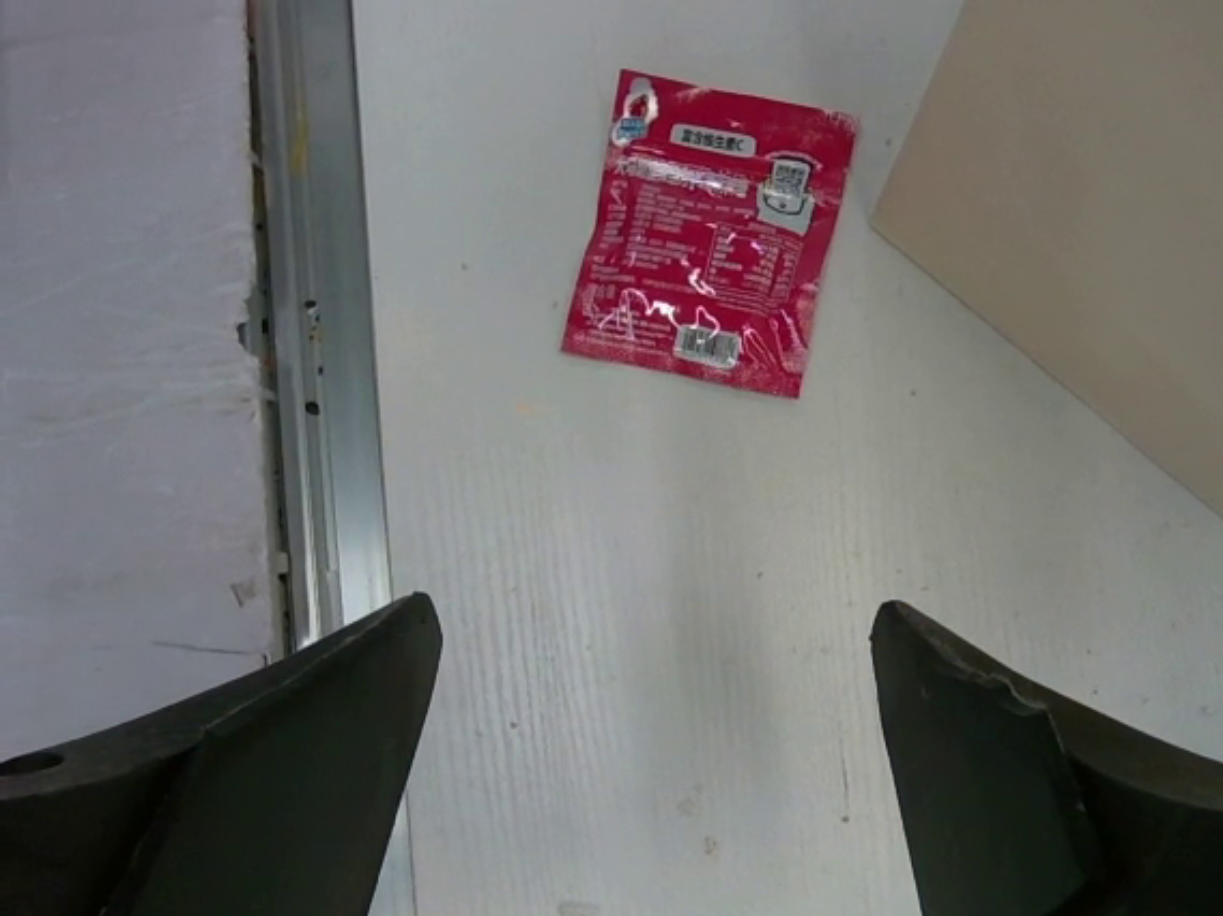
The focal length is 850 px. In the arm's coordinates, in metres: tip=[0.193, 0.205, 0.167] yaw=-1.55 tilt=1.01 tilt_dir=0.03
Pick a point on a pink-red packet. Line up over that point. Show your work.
Pink-red packet: at (723, 183)
Where the gripper would land: (675, 629)
Gap right in the image ~ 0.015 m
Gap up in the image ~ 0.163 m
Image right, in the arm's axes = (cos(yaw), sin(yaw)) = (cos(-1.55), sin(-1.55)) = (0.021, -1.000)
Image up, in the arm's axes = (-sin(yaw), cos(yaw)) = (1.000, 0.021)
Move = gap right * image right + gap up * image up = 0.015 * (0.021, -1.000) + 0.163 * (1.000, 0.021) = (0.163, -0.012) m
New position = tip + move = (0.193, 0.205) + (0.163, -0.012) = (0.356, 0.193) m
Length of the move = sqrt(0.163**2 + (-0.012)**2) = 0.163 m
Already lined up (within 0.02 m)? 0.163 >= 0.02, so no
